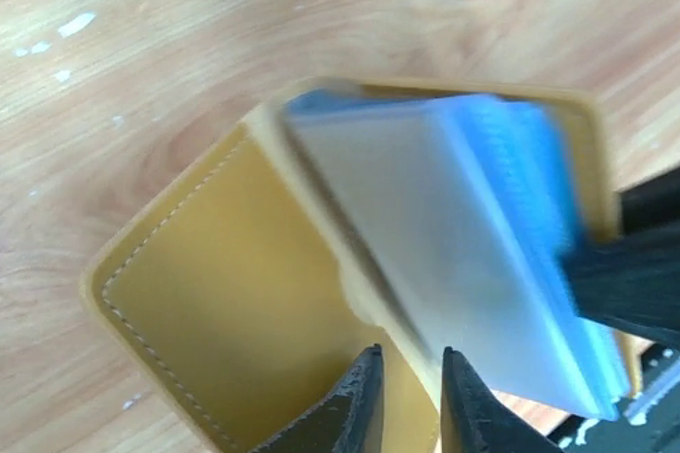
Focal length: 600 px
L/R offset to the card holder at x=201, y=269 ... Left 4.2 centimeters.
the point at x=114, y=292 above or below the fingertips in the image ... Above.
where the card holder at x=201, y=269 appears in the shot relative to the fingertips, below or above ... Above.
